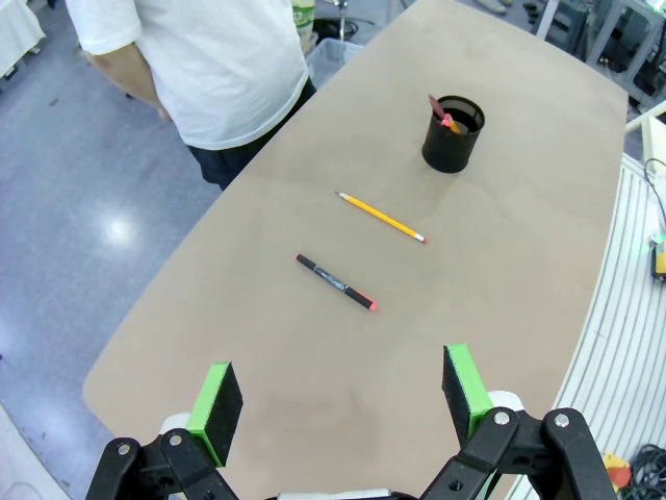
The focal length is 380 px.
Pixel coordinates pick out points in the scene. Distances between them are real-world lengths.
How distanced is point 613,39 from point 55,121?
3802 mm

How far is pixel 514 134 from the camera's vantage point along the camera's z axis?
62.7cm

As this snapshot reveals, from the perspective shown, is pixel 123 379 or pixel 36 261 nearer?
pixel 123 379

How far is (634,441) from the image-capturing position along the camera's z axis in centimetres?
52.0

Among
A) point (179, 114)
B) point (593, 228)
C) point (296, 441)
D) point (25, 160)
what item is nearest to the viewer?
point (296, 441)

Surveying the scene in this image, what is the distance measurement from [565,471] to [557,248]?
560 millimetres

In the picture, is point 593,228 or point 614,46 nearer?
point 593,228

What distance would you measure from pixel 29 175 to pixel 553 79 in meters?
2.704

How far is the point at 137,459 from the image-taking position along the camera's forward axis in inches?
3.31

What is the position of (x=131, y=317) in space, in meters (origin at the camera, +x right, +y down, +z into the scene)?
(-0.311, 0.091, 0.515)

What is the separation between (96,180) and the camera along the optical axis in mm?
1755

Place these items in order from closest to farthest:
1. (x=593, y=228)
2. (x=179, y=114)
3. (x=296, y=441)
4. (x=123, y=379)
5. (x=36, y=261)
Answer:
(x=296, y=441) < (x=123, y=379) < (x=593, y=228) < (x=179, y=114) < (x=36, y=261)

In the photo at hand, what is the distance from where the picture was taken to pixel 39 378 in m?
1.361

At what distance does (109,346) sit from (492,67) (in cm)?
90.6

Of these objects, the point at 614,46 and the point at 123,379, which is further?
the point at 614,46

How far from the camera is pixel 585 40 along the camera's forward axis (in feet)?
5.755

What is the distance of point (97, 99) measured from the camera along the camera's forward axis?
2.020 meters

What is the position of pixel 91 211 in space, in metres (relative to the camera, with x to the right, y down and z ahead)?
(-1.280, -0.240, 1.682)

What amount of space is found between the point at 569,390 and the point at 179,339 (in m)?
0.674

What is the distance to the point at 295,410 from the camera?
18.26 inches

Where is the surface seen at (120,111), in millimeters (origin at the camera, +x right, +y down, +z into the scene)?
(-1326, -899, 1946)

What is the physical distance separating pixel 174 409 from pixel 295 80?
68.2cm

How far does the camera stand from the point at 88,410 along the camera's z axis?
132.1 cm
